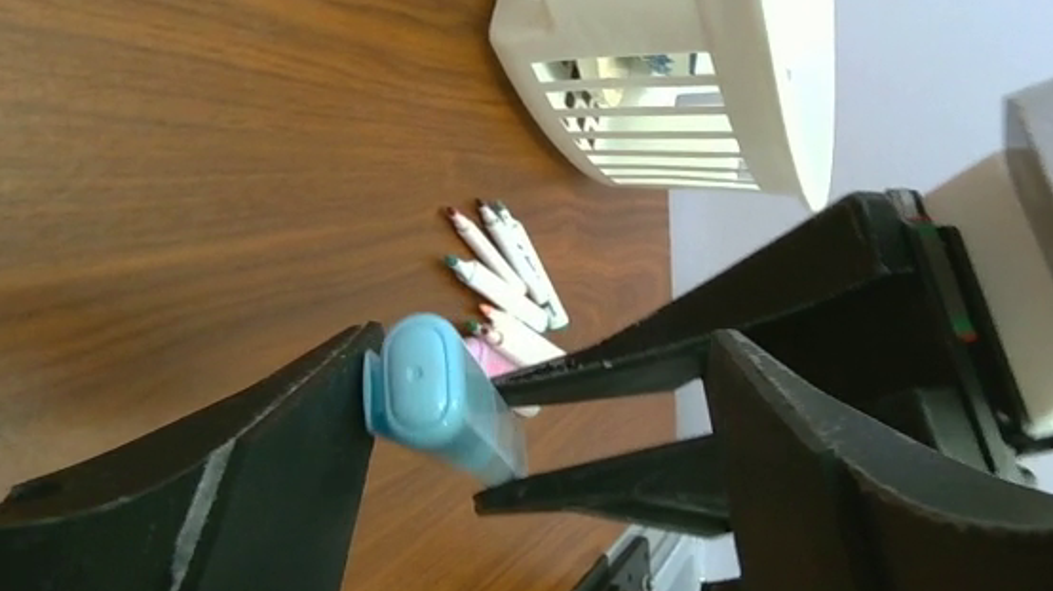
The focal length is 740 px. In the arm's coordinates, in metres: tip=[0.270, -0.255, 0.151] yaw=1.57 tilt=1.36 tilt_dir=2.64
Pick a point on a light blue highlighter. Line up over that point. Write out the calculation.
Light blue highlighter: at (432, 401)
Where the gripper would land: (88, 350)
Gap right in the image ~ -0.029 m (measured in the arm's xy plane; from this camera angle, the point appears right of the landing spot)
Gap up in the image ~ -0.009 m
Image right, in the arm's axes = (cos(yaw), sin(yaw)) = (cos(1.57), sin(1.57)) = (0.001, 1.000)
Image up, in the arm's axes = (-sin(yaw), cos(yaw)) = (-1.000, 0.001)
Move = gap right * image right + gap up * image up = -0.029 * (0.001, 1.000) + (-0.009) * (-1.000, 0.001) = (0.009, -0.029) m
Target = tip + move = (0.270, -0.255) + (0.009, -0.029) = (0.279, -0.284) m
Distance to move = sqrt(0.009**2 + (-0.029)**2) = 0.030 m
Lined up to begin with (within 0.02 m)? 0.030 >= 0.02, so no
